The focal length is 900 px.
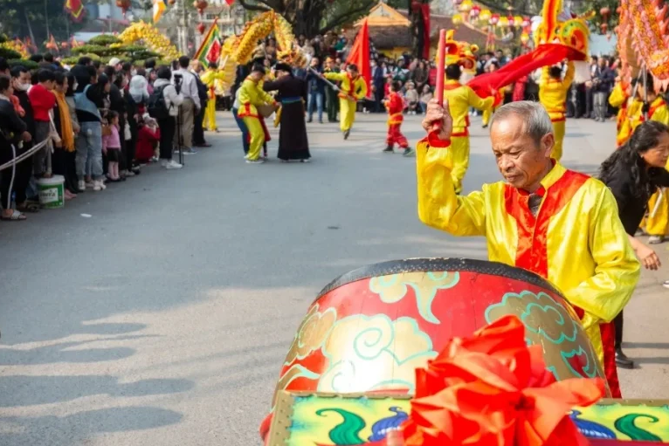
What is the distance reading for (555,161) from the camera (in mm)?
3294

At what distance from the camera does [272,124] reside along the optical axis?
22.3 metres

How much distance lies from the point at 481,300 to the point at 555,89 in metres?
10.2

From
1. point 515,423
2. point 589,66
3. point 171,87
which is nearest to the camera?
point 515,423

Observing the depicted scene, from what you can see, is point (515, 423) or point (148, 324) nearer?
point (515, 423)

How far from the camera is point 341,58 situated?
28.8 metres

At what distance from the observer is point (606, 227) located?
124 inches

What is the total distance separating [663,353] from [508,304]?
3.73 meters

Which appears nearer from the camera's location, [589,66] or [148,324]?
[148,324]

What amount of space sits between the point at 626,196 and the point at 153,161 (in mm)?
10643

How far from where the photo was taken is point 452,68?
37.5ft

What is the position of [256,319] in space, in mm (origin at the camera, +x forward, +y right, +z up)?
(6468, -560, -688)

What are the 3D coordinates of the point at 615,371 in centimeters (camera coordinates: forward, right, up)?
(334, 104, -55)

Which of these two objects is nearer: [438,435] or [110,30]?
[438,435]

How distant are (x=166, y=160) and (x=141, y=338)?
895 centimetres

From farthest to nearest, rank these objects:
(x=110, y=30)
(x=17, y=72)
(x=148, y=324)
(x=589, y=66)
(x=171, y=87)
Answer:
(x=110, y=30), (x=589, y=66), (x=171, y=87), (x=17, y=72), (x=148, y=324)

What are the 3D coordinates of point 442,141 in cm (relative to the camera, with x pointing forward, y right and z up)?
(336, 40, 30)

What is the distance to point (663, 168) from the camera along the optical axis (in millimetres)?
5586

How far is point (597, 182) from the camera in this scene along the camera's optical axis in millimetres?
3213

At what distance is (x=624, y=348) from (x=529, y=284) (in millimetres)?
3636

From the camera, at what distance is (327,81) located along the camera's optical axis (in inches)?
748

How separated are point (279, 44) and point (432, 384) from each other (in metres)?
22.6

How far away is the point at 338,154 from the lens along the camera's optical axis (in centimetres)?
1602
